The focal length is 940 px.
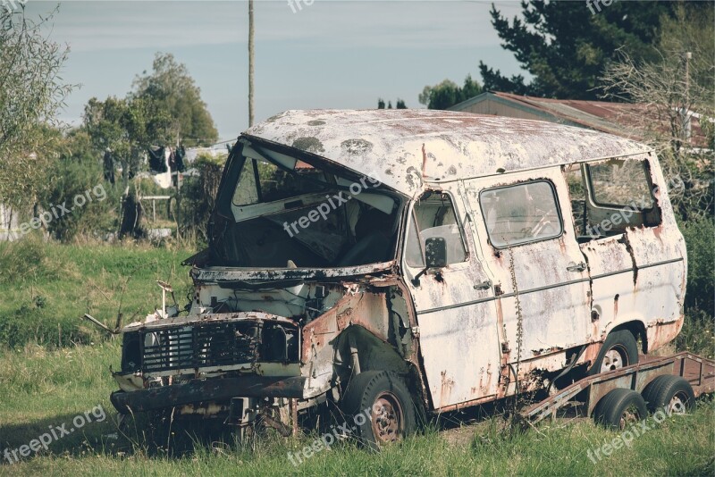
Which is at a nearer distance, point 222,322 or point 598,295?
point 222,322

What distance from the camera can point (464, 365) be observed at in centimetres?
754

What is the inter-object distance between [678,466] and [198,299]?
13.3 ft

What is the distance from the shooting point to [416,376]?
24.0ft

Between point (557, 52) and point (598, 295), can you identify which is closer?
point (598, 295)

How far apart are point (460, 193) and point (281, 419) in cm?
235

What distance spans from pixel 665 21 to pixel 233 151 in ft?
114

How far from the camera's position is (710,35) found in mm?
41594

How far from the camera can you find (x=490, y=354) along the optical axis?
304 inches

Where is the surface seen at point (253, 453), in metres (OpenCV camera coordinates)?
(-0.77, 1.59, 6.96)

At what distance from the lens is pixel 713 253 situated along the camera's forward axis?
1261 cm

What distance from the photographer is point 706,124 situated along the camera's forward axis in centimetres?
1583

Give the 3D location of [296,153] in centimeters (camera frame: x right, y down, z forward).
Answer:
(-50, -70, 776)

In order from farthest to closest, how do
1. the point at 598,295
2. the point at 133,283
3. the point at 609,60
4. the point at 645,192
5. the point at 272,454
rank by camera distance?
the point at 609,60 → the point at 133,283 → the point at 645,192 → the point at 598,295 → the point at 272,454

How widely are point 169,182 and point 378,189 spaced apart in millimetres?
30743

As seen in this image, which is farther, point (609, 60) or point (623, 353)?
point (609, 60)

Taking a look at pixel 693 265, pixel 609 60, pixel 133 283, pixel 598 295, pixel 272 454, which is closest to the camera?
pixel 272 454

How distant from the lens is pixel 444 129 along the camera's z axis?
8.21 metres

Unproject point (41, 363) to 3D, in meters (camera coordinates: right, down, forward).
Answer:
(-3.74, 1.48, 11.16)

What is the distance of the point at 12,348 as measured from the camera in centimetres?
1208

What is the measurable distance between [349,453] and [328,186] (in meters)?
2.69

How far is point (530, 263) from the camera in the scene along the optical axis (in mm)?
8078

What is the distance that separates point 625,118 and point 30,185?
12642mm
